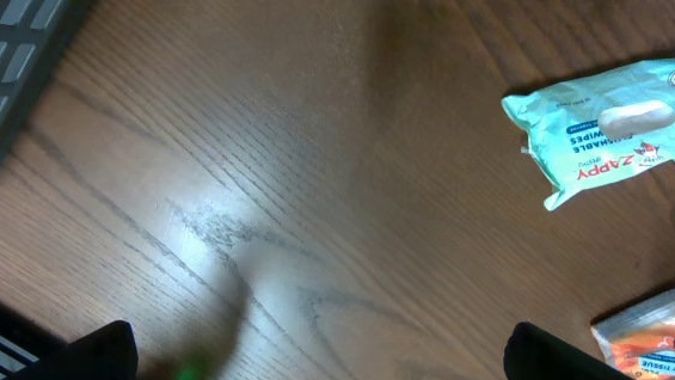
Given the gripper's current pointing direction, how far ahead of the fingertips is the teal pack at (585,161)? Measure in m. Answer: About 0.160 m along the axis.
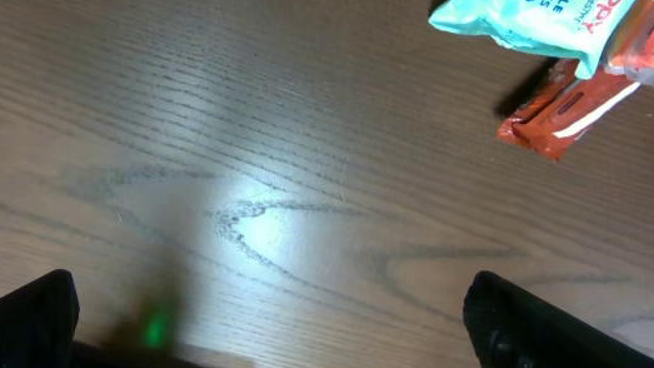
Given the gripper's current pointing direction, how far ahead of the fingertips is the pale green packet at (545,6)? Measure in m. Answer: About 0.124 m along the axis.
